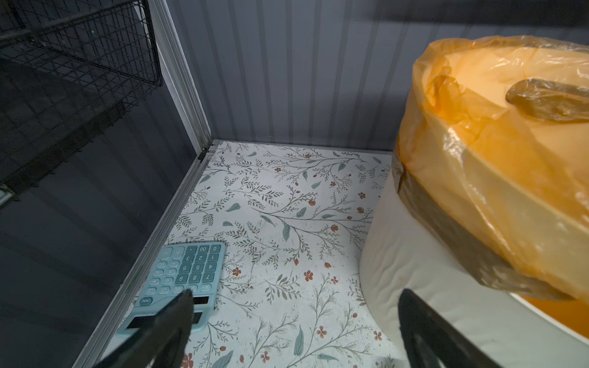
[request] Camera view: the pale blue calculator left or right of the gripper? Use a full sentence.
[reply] From the hand's current position, the pale blue calculator is to the left.
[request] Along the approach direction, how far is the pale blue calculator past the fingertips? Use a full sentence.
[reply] The forward offset of the pale blue calculator from the gripper's fingertips along the gripper's pointing direction is 201 mm.
